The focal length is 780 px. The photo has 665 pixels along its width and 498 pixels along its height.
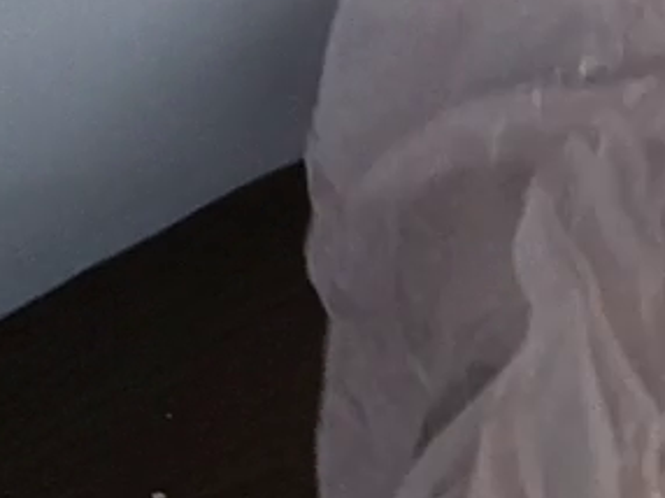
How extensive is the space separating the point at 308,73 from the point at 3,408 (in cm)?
28.6

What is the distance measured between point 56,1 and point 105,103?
73 mm

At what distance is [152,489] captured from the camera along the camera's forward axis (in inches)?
15.94

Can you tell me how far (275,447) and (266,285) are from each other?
0.105 metres

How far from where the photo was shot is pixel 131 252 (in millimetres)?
513

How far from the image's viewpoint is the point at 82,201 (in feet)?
1.601

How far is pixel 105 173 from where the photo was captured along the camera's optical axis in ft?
1.579

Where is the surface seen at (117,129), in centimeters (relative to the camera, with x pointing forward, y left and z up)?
(46.3, 13.2, 7.2)

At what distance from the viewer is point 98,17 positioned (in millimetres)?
409

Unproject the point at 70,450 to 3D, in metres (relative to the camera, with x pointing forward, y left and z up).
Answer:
(0.434, 0.156, -0.115)

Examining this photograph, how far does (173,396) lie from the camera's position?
1.434 feet

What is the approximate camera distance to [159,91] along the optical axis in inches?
18.02

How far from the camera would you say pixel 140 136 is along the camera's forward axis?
474 millimetres

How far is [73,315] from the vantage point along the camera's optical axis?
0.493m

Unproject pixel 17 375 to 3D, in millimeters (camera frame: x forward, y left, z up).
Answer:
(477, 205, -79)

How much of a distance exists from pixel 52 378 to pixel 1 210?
4.28 inches

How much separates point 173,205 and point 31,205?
0.314ft
